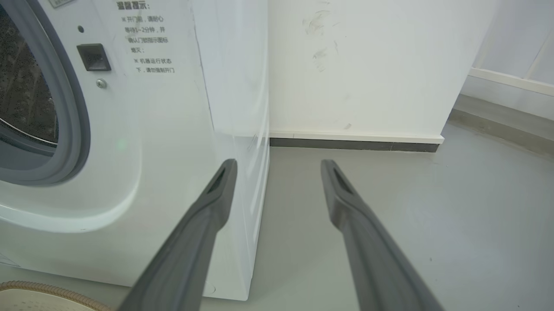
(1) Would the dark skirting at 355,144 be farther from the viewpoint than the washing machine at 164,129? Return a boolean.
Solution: true
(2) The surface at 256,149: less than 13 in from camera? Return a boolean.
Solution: false
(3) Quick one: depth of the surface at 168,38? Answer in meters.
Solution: approx. 0.147 m
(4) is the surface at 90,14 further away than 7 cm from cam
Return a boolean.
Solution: true
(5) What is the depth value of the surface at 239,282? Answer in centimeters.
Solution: approx. 37.8 cm
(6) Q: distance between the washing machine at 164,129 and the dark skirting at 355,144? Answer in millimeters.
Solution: approx. 822 mm
